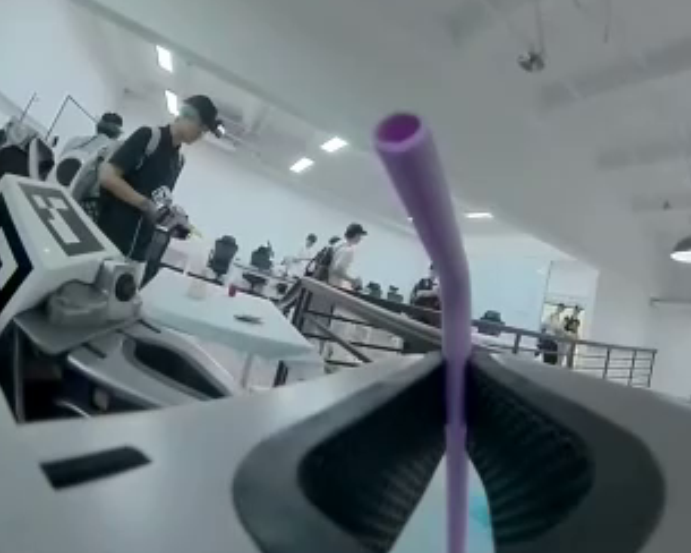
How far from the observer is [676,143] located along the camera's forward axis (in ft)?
9.034

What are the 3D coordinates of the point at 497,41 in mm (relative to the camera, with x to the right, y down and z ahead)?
(1388, -2292, 2618)

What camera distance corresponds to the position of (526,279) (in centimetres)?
493.9

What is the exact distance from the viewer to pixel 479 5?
2305mm

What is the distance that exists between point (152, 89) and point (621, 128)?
8.287 m

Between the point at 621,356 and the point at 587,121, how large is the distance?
429.4cm

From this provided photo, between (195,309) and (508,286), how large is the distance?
4615 mm

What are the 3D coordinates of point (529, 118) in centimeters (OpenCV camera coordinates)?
(213.7, -185.0, 339.0)

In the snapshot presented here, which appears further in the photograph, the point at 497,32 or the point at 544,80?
the point at 544,80

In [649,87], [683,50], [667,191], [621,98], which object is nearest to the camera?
[683,50]

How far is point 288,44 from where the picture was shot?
2474 millimetres

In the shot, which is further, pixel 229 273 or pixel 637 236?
pixel 229 273

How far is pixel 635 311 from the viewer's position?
15.665ft

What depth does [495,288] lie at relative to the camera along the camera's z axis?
5.123m

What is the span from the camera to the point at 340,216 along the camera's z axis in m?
6.306

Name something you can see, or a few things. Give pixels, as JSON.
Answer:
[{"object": "straw", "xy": [438, 243]}]

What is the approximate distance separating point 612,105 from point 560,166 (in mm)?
1071

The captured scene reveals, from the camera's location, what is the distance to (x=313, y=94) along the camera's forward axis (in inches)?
103.77
